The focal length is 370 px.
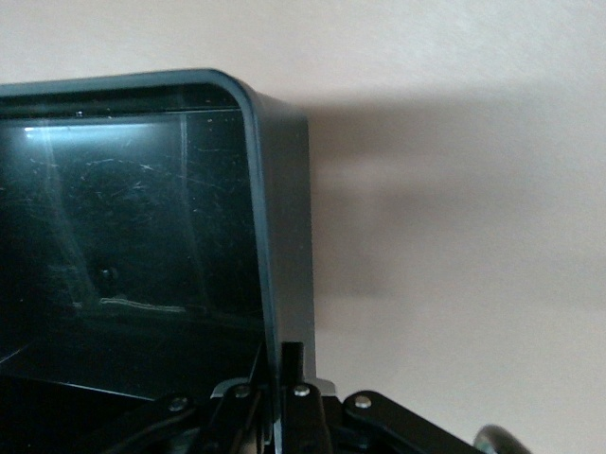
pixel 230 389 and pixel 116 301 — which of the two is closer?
pixel 230 389

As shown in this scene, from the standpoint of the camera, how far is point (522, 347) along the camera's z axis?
23.7cm

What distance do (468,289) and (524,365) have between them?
0.219 ft

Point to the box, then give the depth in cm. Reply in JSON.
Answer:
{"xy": [280, 218], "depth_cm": 13.9}

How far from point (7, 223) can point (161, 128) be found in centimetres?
16.9

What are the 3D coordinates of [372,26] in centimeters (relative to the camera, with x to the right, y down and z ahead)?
(3.6, -10.9, 19.6)

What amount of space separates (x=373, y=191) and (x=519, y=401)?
0.180 m

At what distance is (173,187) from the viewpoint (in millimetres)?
255

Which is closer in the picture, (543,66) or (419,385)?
(543,66)

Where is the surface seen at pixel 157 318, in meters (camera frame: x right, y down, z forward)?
(-0.121, 0.074, 0.298)

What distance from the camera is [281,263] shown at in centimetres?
14.1

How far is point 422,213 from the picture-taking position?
225mm

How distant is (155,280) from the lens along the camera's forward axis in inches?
11.31

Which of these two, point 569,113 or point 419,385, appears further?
point 419,385

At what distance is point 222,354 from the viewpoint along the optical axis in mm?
278

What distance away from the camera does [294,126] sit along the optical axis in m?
0.173

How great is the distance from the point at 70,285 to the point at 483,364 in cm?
33.0

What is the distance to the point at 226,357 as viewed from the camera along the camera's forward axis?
0.900 feet
